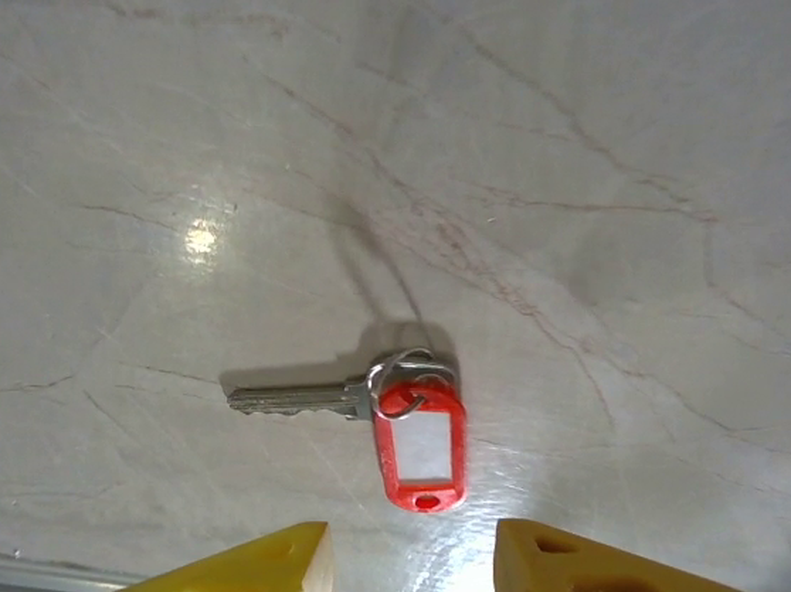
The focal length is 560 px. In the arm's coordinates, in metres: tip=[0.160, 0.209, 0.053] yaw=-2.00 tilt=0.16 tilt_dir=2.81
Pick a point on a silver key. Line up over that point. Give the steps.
Silver key: pixel (350, 397)
Spot straight below the gripper: (407, 391)
Offset right in the image ≈ -0.014 m
Offset up in the image ≈ -0.005 m
Image right, in the arm's axes = (cos(yaw), sin(yaw)) = (cos(-2.00), sin(-2.00)) = (-0.416, -0.909)
Image up, in the arm's axes = (-sin(yaw), cos(yaw)) = (0.909, -0.416)
Move = offset right × image right + offset up × image up = -0.014 × (-0.416, -0.909) + (-0.005) × (0.909, -0.416) = (0.001, 0.015) m
Goal = tip + move = (0.160, 0.209) + (0.001, 0.015) = (0.161, 0.224) m
Length of the move = √(0.001² + 0.015²) = 0.015 m
Lined up before the move (within 0.02 m)? 0.015 < 0.02, so yes
